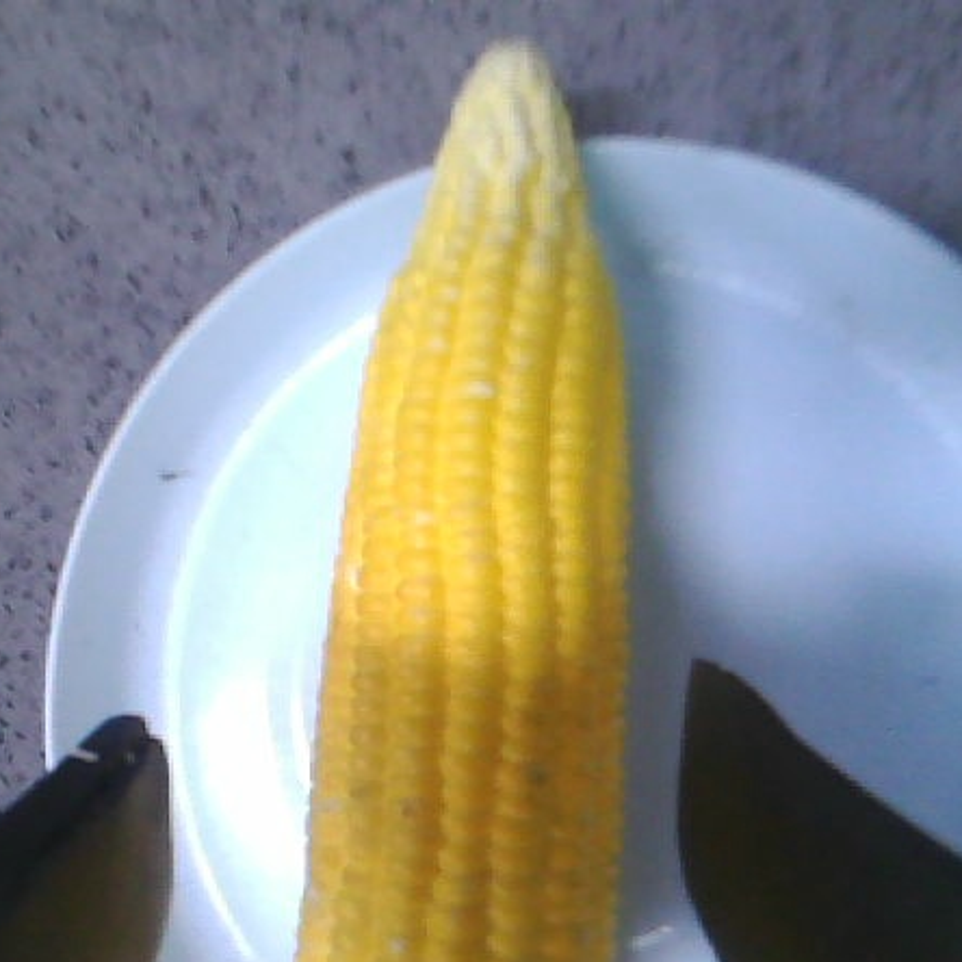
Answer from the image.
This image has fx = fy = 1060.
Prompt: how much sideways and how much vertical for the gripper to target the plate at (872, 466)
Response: Right: 72 mm, up: 13 mm

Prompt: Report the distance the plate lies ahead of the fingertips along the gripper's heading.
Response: 69 mm

